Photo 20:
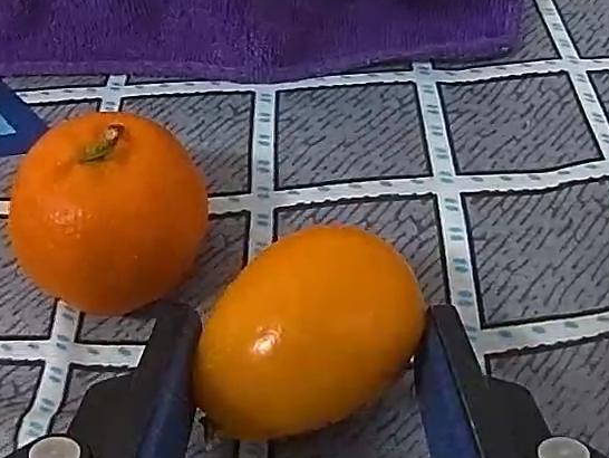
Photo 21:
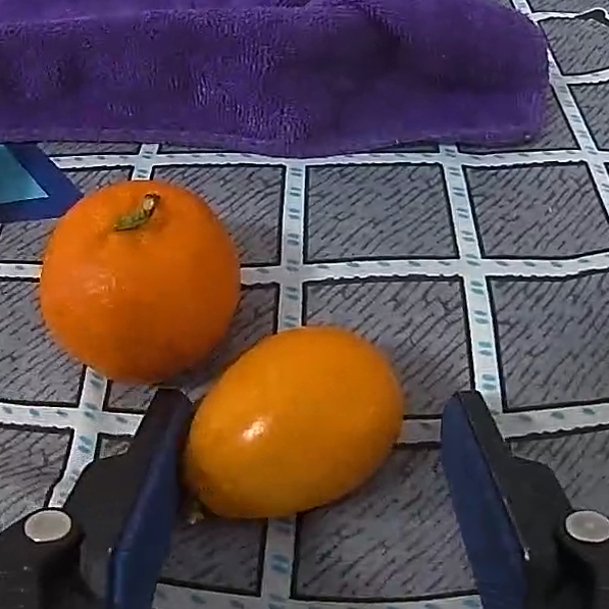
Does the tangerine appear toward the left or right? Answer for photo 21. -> Left.
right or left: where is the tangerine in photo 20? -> Left.
